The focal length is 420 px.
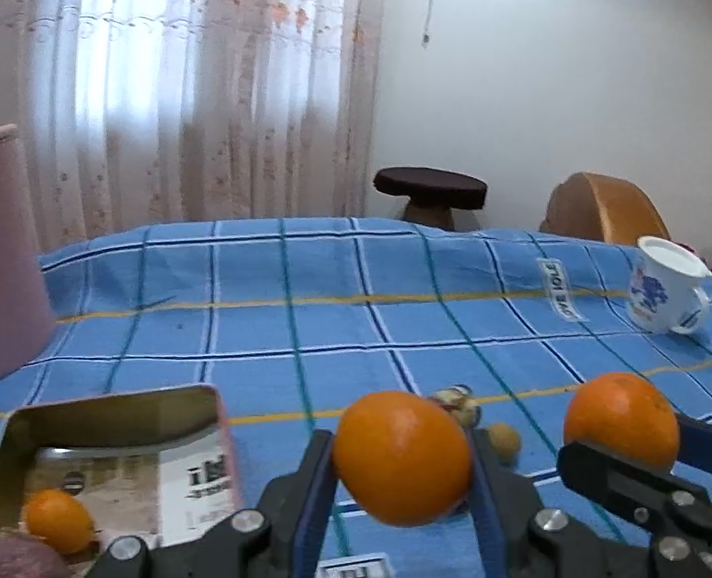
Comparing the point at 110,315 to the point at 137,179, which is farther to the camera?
the point at 137,179

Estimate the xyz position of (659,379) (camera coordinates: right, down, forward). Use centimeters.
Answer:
(29.3, 8.1, 32.1)

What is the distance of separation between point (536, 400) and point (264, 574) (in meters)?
0.284

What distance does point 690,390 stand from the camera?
30.6cm

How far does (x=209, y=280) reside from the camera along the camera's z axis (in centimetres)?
41.4

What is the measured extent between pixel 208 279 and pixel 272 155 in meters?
1.421

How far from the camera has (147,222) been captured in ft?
3.886

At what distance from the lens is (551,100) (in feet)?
7.016

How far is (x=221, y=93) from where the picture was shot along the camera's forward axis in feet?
4.115

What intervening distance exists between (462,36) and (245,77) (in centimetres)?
151.1

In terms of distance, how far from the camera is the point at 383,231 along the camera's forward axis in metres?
0.465

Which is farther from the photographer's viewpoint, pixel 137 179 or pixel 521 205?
pixel 521 205

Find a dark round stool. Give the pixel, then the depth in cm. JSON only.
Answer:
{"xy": [430, 191], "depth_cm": 205.4}

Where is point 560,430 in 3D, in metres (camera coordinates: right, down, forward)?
(0.150, 0.102, 0.267)

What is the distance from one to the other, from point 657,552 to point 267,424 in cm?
24.6

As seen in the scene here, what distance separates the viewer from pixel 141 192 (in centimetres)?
113.8

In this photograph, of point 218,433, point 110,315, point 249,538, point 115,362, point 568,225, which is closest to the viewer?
point 249,538

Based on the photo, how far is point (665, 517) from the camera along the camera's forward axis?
0.076m
